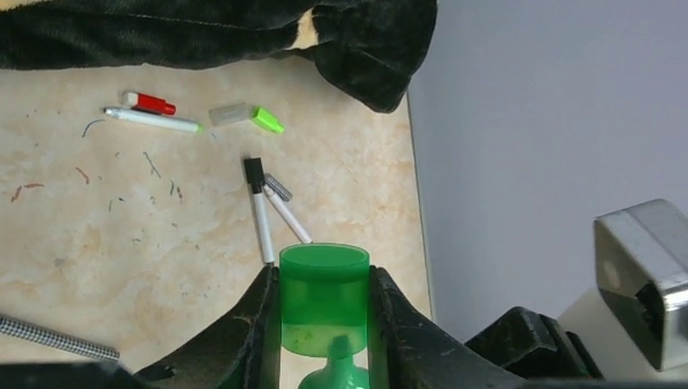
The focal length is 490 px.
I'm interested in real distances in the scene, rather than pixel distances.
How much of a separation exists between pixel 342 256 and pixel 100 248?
287 mm

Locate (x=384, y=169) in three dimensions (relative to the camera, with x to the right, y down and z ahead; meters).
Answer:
(0.050, -0.031, 0.621)

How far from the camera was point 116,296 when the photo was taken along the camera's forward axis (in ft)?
1.192

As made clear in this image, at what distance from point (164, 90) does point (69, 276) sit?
167 mm

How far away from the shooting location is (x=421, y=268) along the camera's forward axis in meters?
0.663

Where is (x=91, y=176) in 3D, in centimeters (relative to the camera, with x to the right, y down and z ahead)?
(-18.9, -1.4, 35.7)

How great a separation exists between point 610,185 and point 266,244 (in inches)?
15.95

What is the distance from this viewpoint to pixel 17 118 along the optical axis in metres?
0.325

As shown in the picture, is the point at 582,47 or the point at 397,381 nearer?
the point at 397,381

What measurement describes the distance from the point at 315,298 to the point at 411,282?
0.527 meters

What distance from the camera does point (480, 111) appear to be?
2.240ft

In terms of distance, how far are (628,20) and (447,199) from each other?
30.7 cm

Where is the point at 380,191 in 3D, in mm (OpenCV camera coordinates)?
(45, -4, 612)

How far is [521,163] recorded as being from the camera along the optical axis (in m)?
0.650

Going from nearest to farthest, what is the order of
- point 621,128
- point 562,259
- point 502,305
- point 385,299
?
point 385,299 → point 621,128 → point 562,259 → point 502,305

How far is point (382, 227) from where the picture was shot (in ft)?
1.989

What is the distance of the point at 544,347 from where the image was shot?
0.176 m

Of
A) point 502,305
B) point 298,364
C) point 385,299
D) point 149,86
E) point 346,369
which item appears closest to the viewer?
point 385,299

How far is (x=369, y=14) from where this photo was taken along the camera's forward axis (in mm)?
376

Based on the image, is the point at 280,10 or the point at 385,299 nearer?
the point at 385,299

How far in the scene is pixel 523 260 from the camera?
65.7cm

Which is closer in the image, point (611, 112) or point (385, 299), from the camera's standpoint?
point (385, 299)

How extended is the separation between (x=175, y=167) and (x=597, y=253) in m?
0.330
